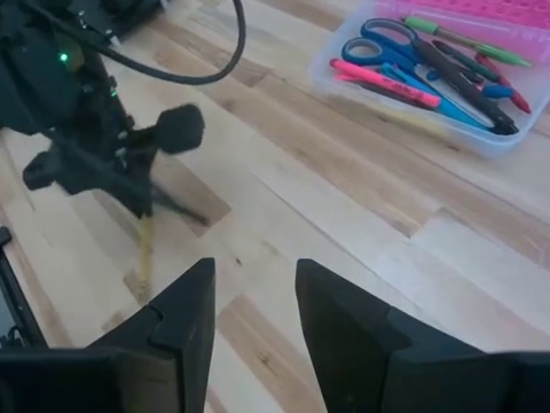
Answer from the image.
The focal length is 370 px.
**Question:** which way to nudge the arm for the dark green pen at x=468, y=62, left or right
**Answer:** right

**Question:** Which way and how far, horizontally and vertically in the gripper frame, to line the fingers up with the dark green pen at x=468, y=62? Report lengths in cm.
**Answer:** right by 24.4cm, up by 6.4cm

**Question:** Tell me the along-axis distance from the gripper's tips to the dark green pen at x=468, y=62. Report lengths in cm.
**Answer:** 31.6cm

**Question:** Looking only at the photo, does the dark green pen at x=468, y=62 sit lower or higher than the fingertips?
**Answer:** higher

